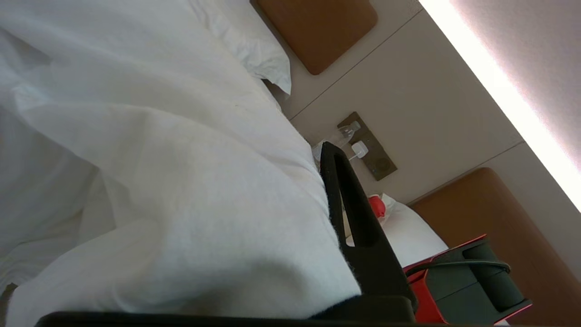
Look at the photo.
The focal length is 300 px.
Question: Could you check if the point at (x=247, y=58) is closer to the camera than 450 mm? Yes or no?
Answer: No.

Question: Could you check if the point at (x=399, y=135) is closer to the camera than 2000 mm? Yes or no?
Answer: Yes.

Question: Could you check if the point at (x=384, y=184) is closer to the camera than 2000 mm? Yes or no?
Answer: Yes.

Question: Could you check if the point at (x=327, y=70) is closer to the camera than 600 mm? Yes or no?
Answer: No.

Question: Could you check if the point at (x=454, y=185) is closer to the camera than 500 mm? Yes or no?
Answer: No.

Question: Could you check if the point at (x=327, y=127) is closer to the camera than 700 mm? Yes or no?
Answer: No.

